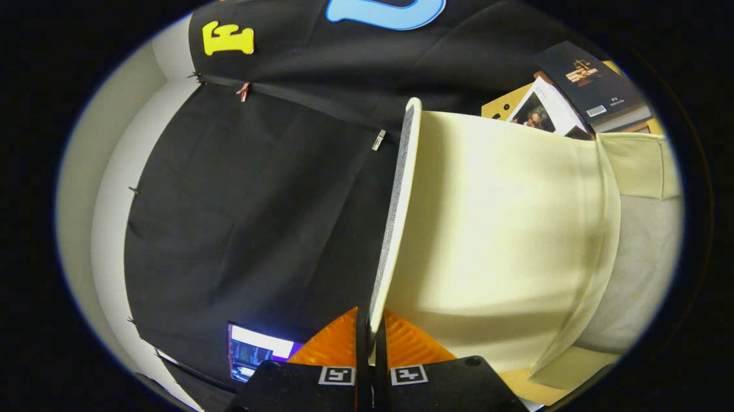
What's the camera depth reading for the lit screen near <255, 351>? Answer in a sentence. I'd estimate 50.6 centimeters.
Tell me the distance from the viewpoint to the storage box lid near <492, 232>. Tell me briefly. Looks like 13.6 centimeters.
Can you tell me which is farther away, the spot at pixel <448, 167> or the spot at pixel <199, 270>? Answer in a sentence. I'd go with the spot at pixel <199, 270>.
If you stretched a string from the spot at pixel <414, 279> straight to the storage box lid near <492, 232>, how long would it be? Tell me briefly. Around 6.8 centimeters, point to point.
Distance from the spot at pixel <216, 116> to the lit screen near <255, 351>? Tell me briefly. 112.9 centimeters or so.
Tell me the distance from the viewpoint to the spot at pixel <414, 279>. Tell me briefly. Estimated at 13.6 centimeters.
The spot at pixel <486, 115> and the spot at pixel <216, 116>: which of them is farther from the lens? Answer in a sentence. The spot at pixel <216, 116> is further away.
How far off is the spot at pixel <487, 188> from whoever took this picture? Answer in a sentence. That's 13.8 centimeters.
